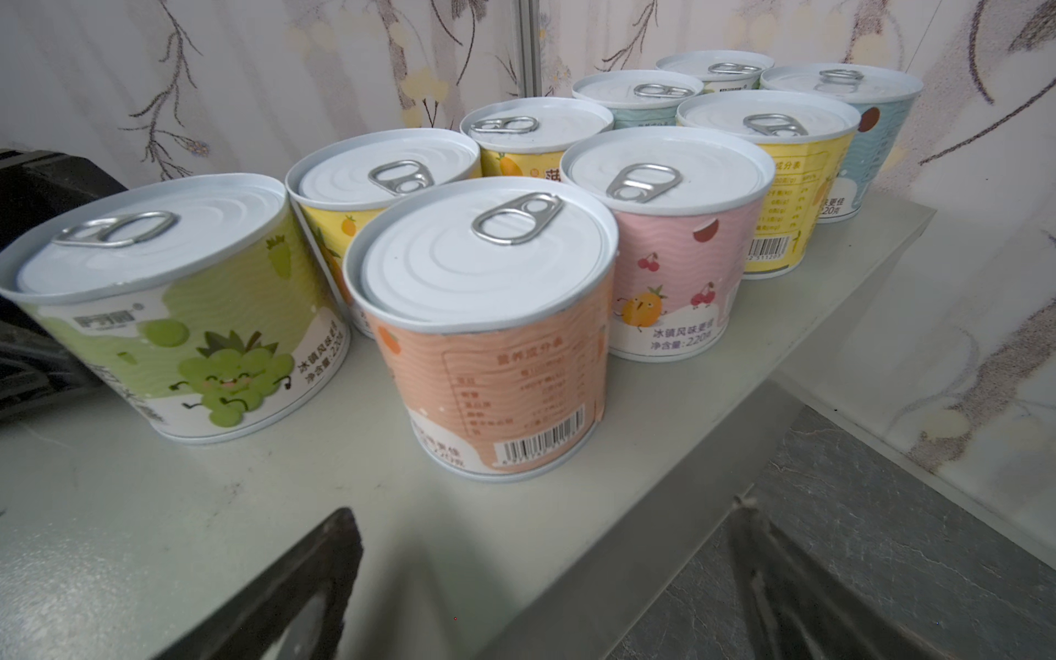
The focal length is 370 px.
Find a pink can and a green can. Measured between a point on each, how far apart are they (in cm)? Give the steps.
Pink can: pixel (669, 268), depth ~ 12.4 cm
Green can: pixel (188, 320), depth ~ 10.7 cm
Difference in the image plane ~ 14.5 cm
Depth difference = 12.4 - 10.7 = 1.7 cm
Straight-line distance = sqrt(difference in the image plane**2 + depth difference**2) = sqrt(14.5**2 + 1.7**2) = 14.6 cm
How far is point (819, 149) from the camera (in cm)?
14.7
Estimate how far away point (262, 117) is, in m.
0.567
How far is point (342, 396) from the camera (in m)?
0.146
